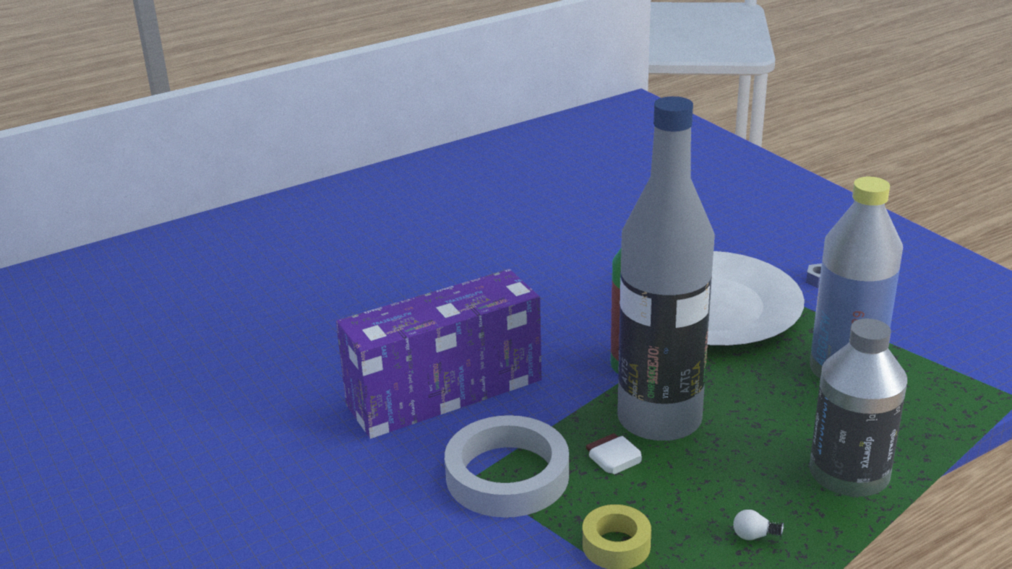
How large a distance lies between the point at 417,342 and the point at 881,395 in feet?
1.269

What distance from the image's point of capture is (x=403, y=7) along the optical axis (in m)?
4.442

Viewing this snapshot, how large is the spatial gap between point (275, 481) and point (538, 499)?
0.229 meters

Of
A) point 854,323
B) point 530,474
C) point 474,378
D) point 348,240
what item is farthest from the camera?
point 348,240

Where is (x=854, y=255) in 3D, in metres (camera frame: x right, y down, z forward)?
(0.303, -0.025, 1.046)

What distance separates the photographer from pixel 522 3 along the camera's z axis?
443.7 centimetres

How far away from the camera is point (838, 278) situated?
3.492ft

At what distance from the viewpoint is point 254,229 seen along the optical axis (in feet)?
4.646

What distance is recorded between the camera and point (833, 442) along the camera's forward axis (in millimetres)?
968

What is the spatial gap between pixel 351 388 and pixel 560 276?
0.314 meters

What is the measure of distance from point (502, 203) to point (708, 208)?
0.247 m

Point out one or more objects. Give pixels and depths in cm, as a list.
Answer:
- bottle (858,413): 94.3 cm
- box (439,352): 106.2 cm

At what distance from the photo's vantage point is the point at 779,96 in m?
3.610

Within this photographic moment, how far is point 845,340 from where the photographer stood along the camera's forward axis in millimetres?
1088

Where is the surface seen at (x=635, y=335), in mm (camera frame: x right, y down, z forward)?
(109, 43, 1011)

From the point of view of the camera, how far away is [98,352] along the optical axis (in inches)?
47.33

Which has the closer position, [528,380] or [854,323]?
[854,323]
